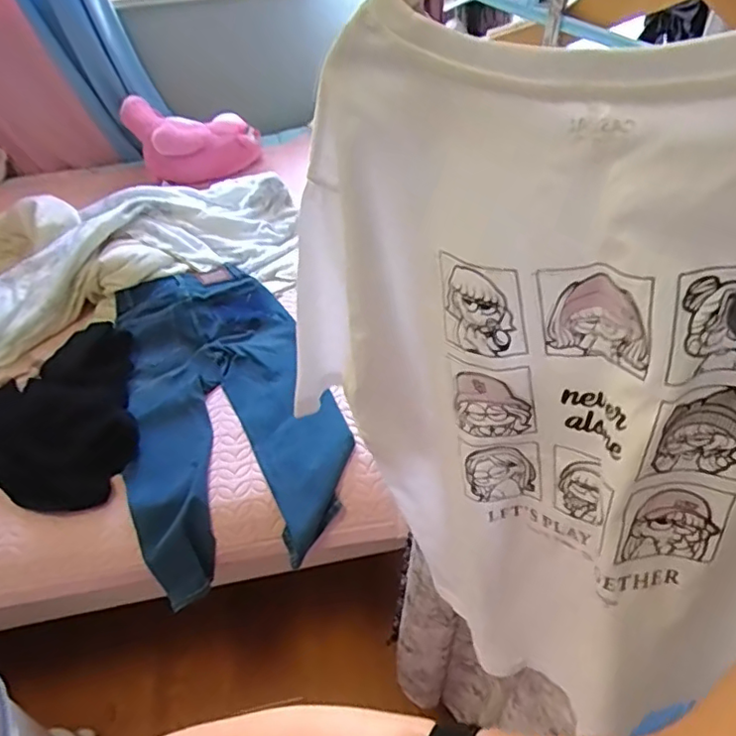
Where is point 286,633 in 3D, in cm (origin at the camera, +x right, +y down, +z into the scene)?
(-16.4, 53.2, 117.5)

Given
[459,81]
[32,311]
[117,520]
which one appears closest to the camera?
[459,81]

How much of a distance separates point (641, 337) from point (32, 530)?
1102 mm

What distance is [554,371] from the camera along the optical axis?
344mm

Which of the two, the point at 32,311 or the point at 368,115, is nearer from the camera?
the point at 368,115

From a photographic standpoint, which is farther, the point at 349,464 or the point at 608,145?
the point at 349,464

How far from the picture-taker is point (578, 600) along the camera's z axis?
46.1 centimetres

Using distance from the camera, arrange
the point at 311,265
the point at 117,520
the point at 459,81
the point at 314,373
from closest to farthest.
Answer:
the point at 459,81
the point at 311,265
the point at 314,373
the point at 117,520

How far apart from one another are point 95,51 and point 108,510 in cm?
114.8

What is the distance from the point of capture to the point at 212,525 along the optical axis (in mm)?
1056

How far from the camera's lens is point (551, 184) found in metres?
0.270

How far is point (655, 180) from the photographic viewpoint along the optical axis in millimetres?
242

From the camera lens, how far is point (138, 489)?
1058mm

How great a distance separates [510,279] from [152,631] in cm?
112.6

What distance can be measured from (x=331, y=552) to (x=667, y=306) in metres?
0.934

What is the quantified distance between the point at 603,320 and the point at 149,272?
1.295m

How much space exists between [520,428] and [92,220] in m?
1.272

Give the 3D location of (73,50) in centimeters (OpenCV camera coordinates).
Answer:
(-71.7, -77.5, 142.9)

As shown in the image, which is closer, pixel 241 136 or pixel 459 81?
pixel 459 81

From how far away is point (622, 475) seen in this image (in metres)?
0.335

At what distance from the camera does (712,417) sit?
1.032 ft

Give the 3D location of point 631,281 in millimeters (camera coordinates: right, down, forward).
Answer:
(124, -41, 277)

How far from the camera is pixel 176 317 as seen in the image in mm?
1355
